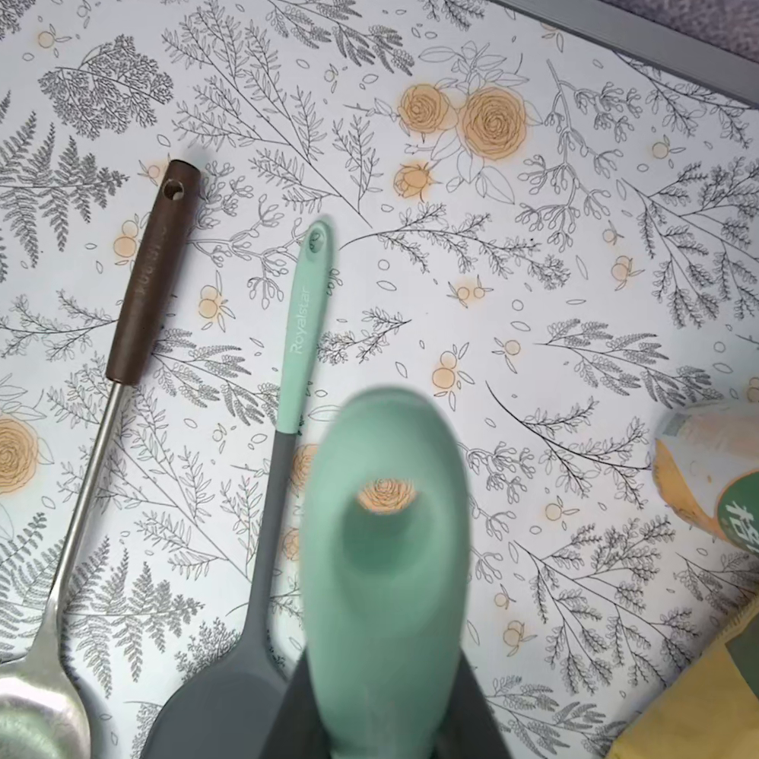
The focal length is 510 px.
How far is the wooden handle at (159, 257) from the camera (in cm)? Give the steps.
Actual size ≈ 11.7 cm
Endpoints: (121, 383), (188, 163)
Apparent size = √((188 − 121)² + (383 − 163)²) = 230 px
Depth = focal length × actual size / apparent size = 510 × 11.7 / 230 = 25.9 cm
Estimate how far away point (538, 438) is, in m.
0.291
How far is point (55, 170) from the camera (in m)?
0.295
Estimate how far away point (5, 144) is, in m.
0.295
